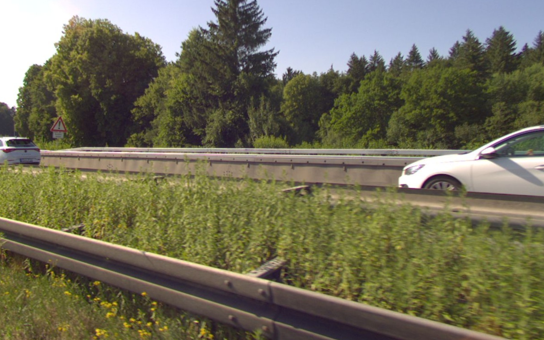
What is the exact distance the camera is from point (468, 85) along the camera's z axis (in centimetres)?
7442

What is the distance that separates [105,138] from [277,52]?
3616 cm

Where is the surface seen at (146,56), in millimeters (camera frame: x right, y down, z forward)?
(-19107, -16861, 65742)

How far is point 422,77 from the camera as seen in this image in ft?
257

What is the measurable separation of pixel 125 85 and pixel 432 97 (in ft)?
154

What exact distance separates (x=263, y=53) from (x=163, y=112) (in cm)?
1283

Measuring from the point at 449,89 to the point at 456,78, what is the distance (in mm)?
2563

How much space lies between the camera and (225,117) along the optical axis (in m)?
37.6

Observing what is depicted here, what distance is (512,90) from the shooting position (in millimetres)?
77110

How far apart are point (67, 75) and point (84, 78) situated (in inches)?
117

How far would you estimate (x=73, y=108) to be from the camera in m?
60.6

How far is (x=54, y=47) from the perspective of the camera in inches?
2528

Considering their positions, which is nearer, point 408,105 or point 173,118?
point 173,118

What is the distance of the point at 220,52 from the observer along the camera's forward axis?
38026 mm

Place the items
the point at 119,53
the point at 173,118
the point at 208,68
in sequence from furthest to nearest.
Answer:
the point at 119,53 > the point at 173,118 > the point at 208,68

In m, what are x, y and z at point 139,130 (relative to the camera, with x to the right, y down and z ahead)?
(-18.03, -5.06, 58.93)

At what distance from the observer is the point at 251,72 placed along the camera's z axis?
3771cm

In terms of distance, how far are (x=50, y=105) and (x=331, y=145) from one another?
2613 inches

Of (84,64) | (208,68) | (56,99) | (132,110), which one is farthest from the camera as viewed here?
(56,99)

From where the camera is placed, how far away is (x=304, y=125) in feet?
118

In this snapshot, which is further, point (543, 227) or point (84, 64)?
point (84, 64)

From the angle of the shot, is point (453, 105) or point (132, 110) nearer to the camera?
point (132, 110)

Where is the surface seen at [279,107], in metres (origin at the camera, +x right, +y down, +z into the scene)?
(0.54, -5.16, 38.46)
